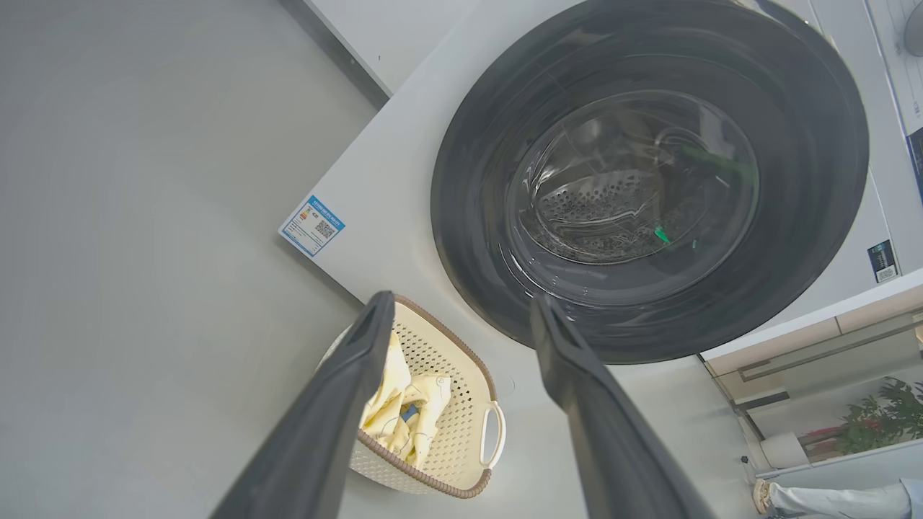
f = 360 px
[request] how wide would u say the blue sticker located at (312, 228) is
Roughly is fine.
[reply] 6 centimetres, roughly.
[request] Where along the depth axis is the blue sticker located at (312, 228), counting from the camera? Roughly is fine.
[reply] 55 centimetres.
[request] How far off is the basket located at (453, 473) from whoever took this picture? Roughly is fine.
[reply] I'd say 52 centimetres.
